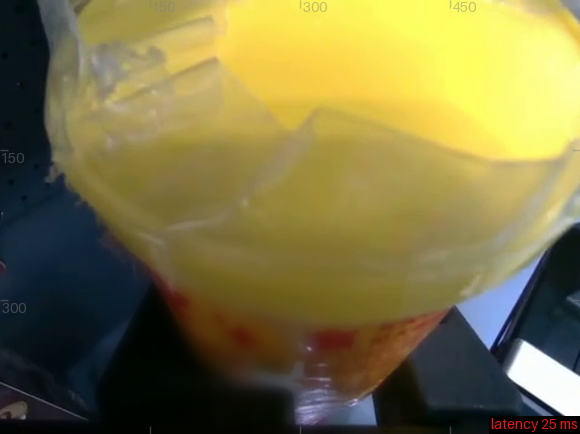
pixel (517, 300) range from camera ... 51 cm
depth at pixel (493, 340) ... 49 cm
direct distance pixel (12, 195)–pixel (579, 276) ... 62 cm
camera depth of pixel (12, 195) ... 32 cm
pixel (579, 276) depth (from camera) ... 50 cm
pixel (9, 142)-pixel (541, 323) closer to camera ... pixel (9, 142)
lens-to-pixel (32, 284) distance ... 31 cm
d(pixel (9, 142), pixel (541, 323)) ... 57 cm
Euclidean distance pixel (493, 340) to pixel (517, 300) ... 6 cm
